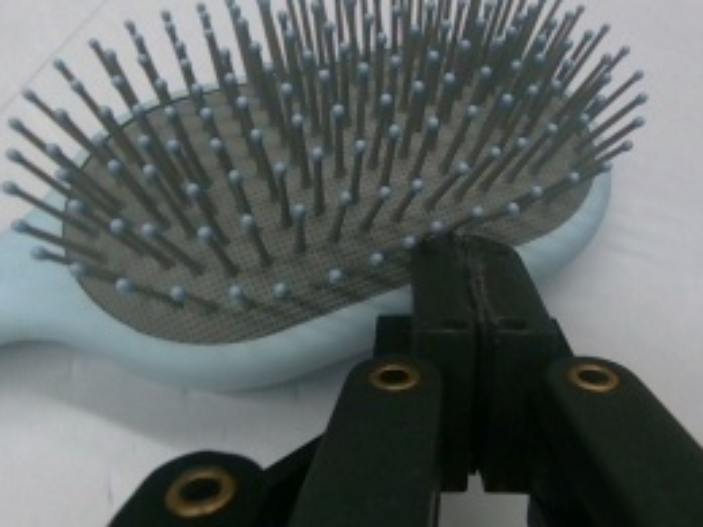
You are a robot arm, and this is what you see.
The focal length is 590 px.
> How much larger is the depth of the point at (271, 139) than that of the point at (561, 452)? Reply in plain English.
About 38 mm further away.
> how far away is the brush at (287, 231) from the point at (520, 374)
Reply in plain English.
43 mm
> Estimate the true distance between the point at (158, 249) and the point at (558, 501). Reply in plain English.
About 65 mm, straight-line.
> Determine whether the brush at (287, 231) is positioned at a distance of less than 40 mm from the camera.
Nope
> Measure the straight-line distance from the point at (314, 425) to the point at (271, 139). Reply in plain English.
Roughly 52 mm in a straight line.
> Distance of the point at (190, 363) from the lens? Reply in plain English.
89 mm.
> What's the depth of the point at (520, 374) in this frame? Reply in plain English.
The point at (520, 374) sits about 72 mm away.
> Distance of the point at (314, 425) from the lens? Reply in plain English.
Depth: 109 mm.
